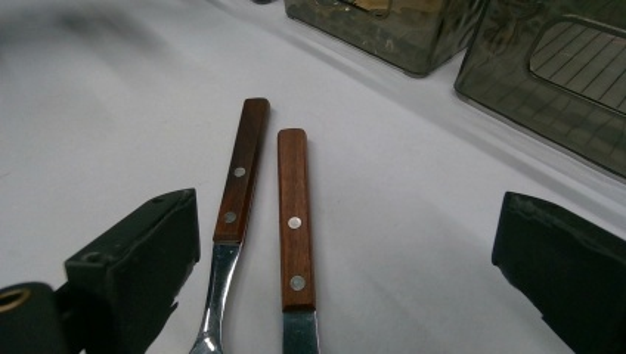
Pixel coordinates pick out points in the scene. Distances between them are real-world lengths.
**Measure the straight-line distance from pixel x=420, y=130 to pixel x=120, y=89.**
approximately 0.208m

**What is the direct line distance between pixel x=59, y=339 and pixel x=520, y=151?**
approximately 0.200m

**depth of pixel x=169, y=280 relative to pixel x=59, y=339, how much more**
approximately 0.027m

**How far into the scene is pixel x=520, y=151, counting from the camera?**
approximately 0.173m

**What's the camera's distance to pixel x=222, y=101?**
approximately 0.214m

